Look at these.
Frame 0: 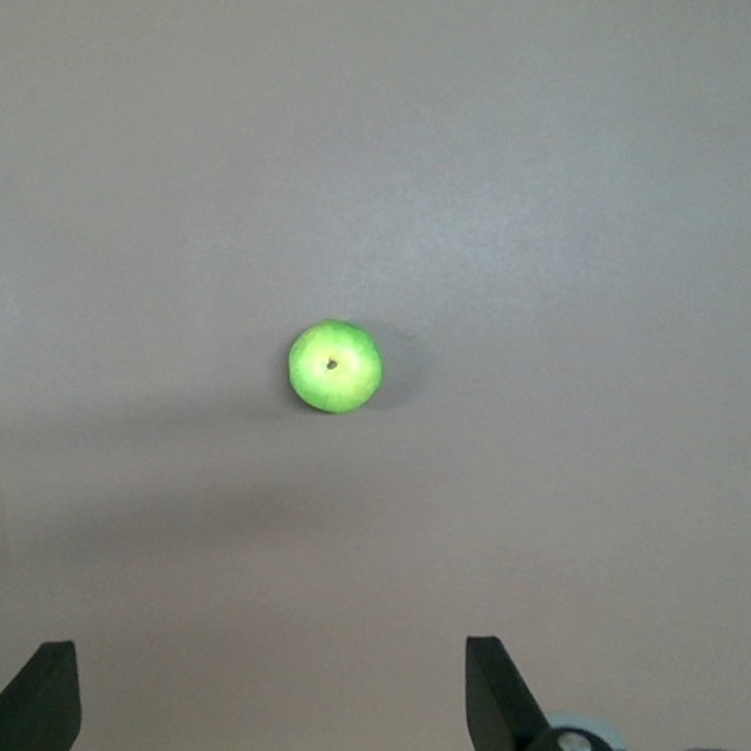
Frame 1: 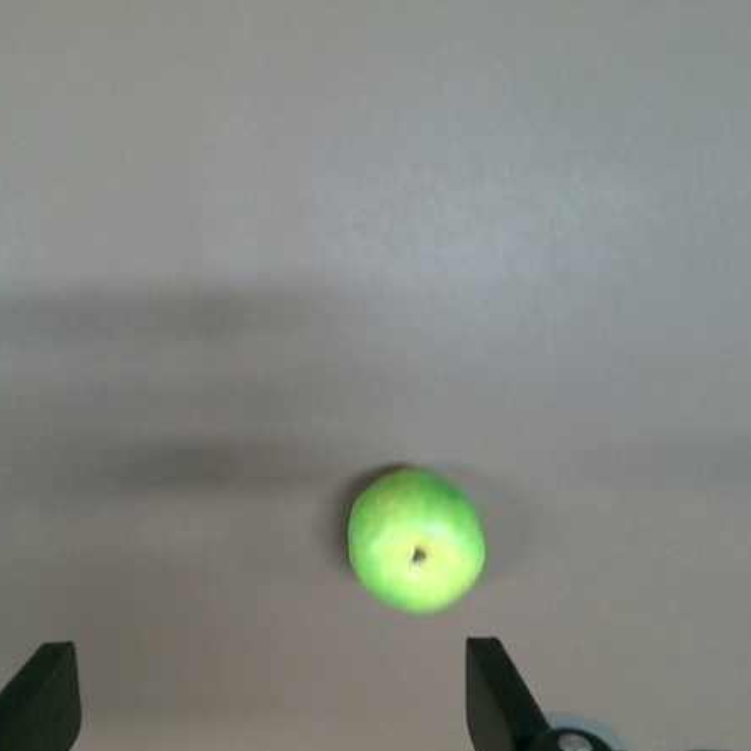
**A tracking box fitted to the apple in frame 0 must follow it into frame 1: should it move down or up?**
Down.

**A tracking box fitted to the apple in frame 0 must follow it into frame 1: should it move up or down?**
Down.

